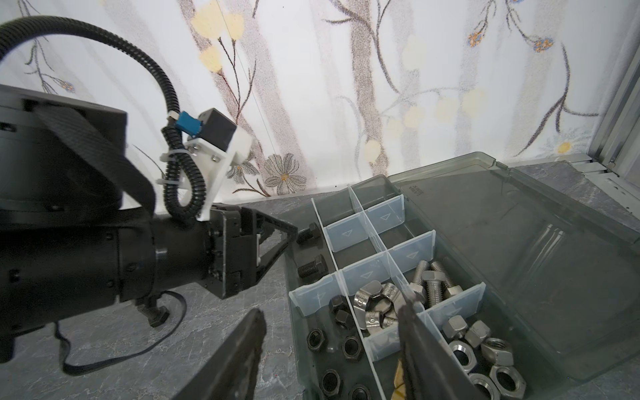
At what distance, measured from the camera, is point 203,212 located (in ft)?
0.64

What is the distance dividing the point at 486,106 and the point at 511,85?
0.04 m

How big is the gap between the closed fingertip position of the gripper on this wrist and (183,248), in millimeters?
137

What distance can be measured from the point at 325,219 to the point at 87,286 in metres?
0.30

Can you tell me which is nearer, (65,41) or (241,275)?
(241,275)

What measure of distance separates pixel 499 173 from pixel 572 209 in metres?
0.10

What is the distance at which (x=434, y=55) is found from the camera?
368mm

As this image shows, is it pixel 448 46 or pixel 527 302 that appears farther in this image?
pixel 448 46

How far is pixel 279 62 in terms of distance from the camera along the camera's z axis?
0.40m

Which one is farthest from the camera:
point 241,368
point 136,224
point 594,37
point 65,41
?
point 65,41

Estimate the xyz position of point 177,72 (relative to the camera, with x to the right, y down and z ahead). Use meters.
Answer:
(-0.285, -0.211, 0.425)

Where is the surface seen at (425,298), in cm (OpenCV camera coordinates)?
(11.0, 11.3, 25.4)

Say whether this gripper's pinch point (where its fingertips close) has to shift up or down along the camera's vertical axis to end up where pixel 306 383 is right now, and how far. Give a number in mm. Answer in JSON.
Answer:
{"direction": "down", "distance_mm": 108}

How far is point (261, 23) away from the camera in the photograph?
1.211 feet

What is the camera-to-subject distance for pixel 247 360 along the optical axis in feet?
0.26

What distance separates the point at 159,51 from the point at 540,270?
65.7 centimetres

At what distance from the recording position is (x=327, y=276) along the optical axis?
0.848ft

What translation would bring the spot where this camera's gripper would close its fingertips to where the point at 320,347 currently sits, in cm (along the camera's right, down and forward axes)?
(-0.8, 10.9, 15.2)

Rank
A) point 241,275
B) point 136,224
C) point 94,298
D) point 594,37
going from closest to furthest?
1. point 94,298
2. point 136,224
3. point 241,275
4. point 594,37

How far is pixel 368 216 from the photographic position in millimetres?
329

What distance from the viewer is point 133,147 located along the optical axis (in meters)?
0.53

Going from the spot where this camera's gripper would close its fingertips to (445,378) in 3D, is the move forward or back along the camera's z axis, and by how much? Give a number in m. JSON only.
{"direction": "back", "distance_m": 0.034}

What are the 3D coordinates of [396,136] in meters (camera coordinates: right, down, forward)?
(0.135, -0.102, 0.446)

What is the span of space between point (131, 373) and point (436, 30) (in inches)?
24.46

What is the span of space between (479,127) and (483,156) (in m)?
0.05

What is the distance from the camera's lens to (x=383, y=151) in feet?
1.52

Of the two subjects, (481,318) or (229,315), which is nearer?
(481,318)
